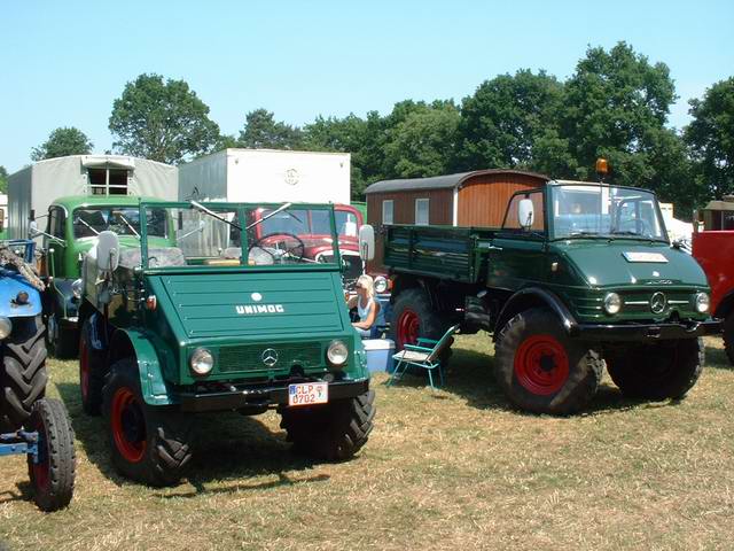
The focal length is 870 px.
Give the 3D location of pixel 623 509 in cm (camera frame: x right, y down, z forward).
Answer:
(162, 148, 554)

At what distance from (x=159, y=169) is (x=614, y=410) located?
1051cm

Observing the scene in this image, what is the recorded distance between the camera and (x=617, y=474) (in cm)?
629

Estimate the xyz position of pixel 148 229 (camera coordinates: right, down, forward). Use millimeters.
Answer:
(-1621, -345, 6484)

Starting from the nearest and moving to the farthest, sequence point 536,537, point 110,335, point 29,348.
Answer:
point 536,537
point 29,348
point 110,335

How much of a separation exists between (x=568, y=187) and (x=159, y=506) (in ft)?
17.1

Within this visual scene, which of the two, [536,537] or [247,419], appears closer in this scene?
[536,537]

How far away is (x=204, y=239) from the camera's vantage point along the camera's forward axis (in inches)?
260

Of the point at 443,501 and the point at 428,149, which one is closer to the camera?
the point at 443,501

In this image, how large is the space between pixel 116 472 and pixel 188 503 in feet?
2.93

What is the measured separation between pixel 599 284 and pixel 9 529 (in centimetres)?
515

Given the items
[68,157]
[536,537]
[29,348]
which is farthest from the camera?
[68,157]

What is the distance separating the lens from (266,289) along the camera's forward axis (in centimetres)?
618

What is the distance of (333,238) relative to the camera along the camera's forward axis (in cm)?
682

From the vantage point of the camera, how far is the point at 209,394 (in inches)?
218

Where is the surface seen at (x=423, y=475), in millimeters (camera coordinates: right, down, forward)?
(404, 1426, 6227)

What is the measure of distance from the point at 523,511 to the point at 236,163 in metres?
11.5

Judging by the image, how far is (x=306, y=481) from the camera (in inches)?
237

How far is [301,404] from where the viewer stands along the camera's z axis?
5746mm

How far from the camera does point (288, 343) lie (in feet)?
19.1

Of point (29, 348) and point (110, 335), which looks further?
point (110, 335)

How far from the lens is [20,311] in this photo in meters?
5.86

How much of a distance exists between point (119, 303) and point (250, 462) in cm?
157
